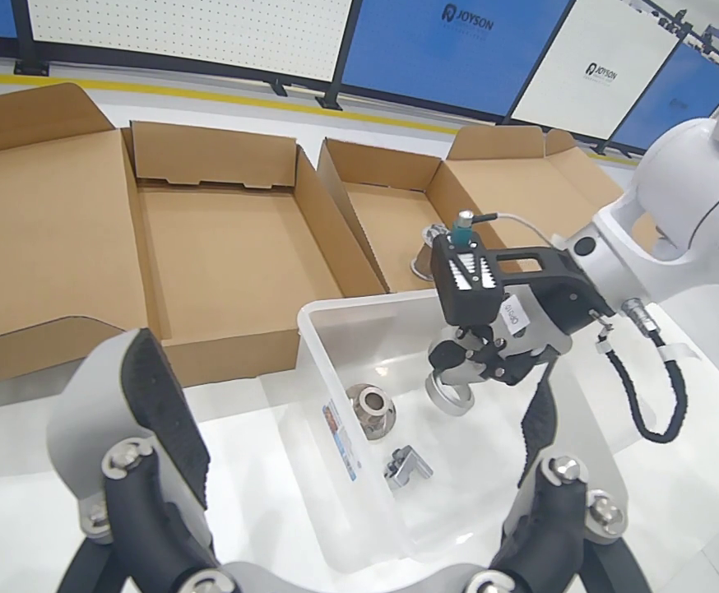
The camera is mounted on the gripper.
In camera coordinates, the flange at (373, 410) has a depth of 36.1 centimetres.
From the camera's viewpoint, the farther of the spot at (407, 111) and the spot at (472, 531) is the spot at (407, 111).
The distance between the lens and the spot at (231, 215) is 51.0 centimetres.
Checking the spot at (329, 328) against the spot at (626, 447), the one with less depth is the spot at (329, 328).
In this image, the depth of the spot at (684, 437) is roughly 49.0 centimetres.
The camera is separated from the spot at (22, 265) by 31.4 centimetres.
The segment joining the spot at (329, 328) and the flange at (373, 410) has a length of 9.0 centimetres.
